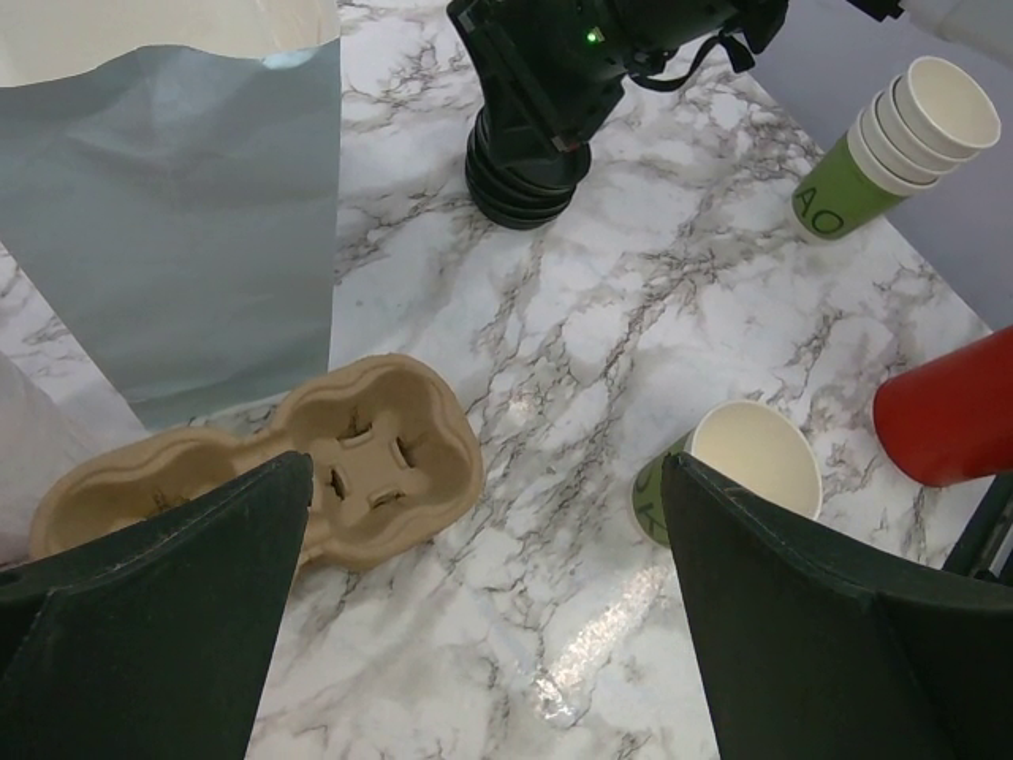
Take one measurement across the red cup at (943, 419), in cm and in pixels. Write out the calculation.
True size: about 11.0 cm
Endpoints: (943, 357), (943, 485)
Size in the image = 485 - 357 = 128 px
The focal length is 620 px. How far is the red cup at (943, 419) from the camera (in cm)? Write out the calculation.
Distance = focal length * true size / size in the image = 620 * 11.0 / 128 = 53.3 cm
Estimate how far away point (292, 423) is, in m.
0.33
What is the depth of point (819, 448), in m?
0.52
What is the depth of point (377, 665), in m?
0.36
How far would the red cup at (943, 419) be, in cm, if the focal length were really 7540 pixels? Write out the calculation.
Distance = focal length * true size / size in the image = 7540 * 11.0 / 128 = 648.0 cm
